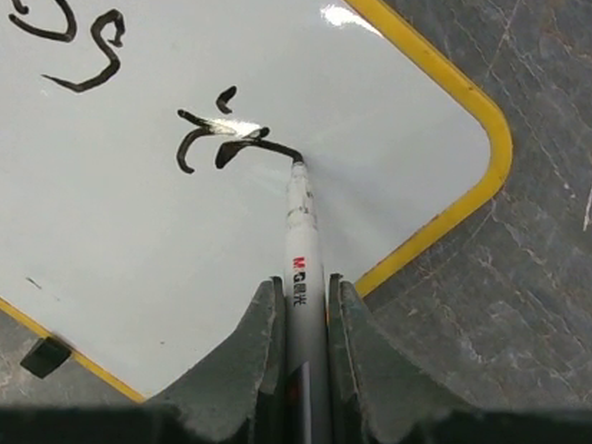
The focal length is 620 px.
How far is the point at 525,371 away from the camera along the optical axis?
0.348 meters

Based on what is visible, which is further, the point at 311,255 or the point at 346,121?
the point at 346,121

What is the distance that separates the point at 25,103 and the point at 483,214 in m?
0.234

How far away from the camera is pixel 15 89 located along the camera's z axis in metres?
0.205

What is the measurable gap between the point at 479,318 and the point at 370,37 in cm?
22.3

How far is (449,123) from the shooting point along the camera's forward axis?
0.546ft

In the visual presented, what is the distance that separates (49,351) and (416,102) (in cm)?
20.3

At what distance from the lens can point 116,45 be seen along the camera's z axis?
0.184m

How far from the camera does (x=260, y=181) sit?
19.6cm

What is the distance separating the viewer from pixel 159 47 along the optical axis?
0.180m

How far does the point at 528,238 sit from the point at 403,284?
7.6 cm

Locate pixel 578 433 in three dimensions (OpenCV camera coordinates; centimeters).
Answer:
(1.5, 1.2, 3.3)

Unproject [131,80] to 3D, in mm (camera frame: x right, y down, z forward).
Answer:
(-50, -43, 190)

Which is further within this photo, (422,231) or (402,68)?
(422,231)

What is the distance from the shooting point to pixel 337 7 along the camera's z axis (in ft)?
0.520

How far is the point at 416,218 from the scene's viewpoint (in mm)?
185

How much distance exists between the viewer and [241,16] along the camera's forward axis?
0.168 m

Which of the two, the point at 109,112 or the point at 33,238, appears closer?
the point at 109,112

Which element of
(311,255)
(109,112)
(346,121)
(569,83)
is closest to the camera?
(311,255)

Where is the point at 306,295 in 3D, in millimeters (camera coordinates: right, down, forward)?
(2, 17, 139)

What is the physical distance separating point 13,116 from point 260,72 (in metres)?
0.093

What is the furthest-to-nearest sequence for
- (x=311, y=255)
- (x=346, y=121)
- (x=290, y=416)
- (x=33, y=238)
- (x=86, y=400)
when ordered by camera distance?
(x=86, y=400) → (x=33, y=238) → (x=346, y=121) → (x=311, y=255) → (x=290, y=416)
